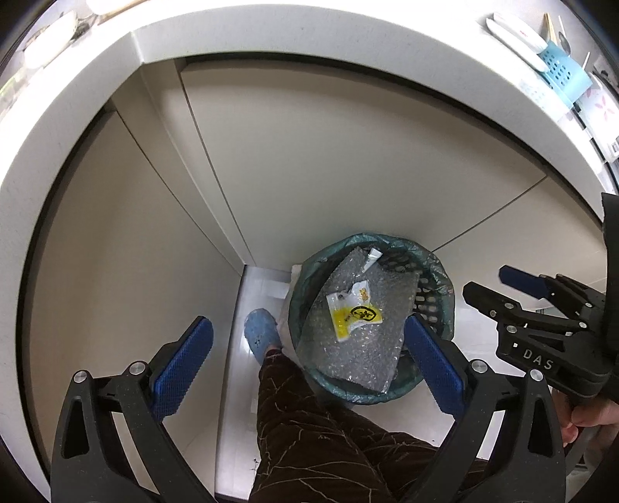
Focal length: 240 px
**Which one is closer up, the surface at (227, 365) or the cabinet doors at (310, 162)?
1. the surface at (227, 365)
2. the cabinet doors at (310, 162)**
2. the cabinet doors at (310, 162)

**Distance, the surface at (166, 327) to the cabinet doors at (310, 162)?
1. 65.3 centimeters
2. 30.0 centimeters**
2. 30.0 centimeters

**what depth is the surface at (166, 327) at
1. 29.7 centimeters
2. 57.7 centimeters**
1. 29.7 centimeters

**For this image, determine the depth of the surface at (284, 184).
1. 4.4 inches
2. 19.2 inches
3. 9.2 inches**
3. 9.2 inches

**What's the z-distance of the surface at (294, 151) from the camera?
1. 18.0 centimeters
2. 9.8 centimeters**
1. 18.0 centimeters

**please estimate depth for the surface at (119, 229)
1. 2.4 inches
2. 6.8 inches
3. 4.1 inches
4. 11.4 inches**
2. 6.8 inches

